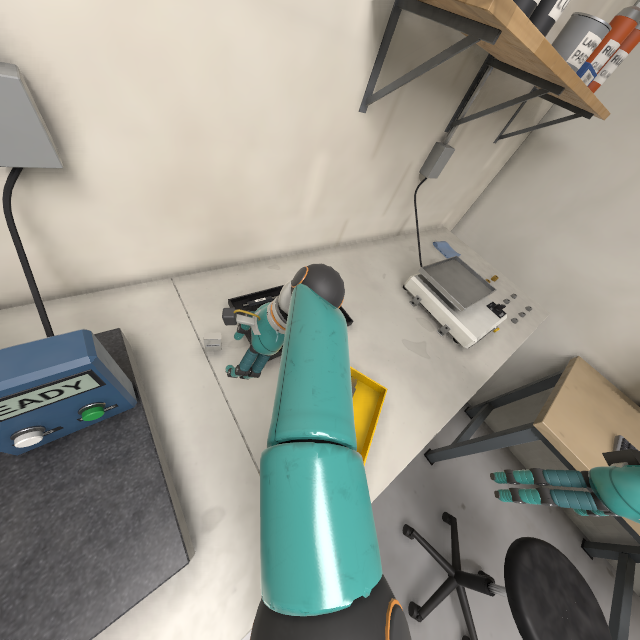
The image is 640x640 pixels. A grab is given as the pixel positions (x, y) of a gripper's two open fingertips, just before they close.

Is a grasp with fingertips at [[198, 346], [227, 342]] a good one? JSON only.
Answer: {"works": true}

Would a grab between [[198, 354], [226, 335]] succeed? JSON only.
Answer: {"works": true}

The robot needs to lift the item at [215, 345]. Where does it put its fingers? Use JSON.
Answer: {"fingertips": [[197, 342], [228, 344]]}

